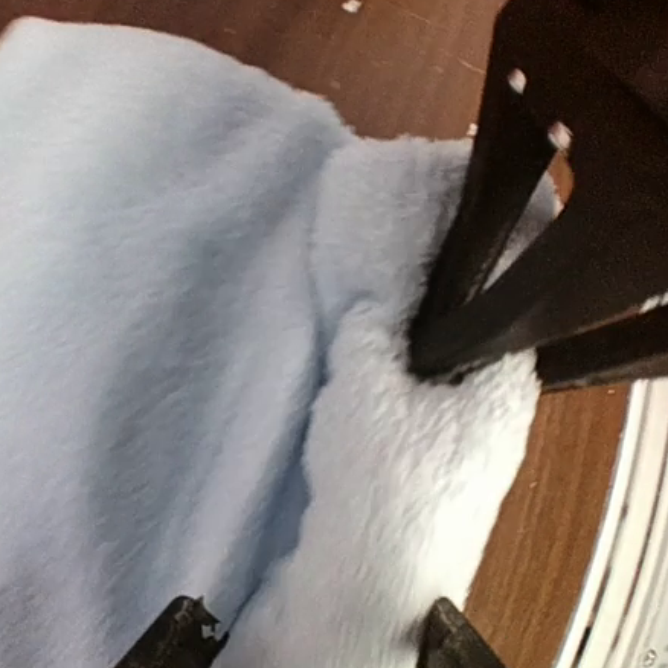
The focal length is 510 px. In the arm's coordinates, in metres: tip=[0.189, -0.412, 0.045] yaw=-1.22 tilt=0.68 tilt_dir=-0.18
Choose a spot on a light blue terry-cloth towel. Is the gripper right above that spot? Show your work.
Light blue terry-cloth towel: pixel (124, 392)
Spot straight below the gripper: (310, 625)
Error right in the picture ≈ -0.035 m
Error up in the picture ≈ 0.048 m
Picture right, in the arm's axes = (cos(yaw), sin(yaw)) = (cos(-1.22), sin(-1.22)) = (0.344, -0.939)
Picture up, in the arm's axes = (-sin(yaw), cos(yaw)) = (0.939, 0.344)
Move = error right × picture right + error up × picture up = -0.035 × (0.344, -0.939) + 0.048 × (0.939, 0.344) = (0.033, 0.049) m
Target = tip + move = (0.189, -0.412) + (0.033, 0.049) = (0.222, -0.363) m
Length of the move = √(0.033² + 0.049²) = 0.059 m
Lined up (within 0.02 m)? 0.059 ≥ 0.02, so no
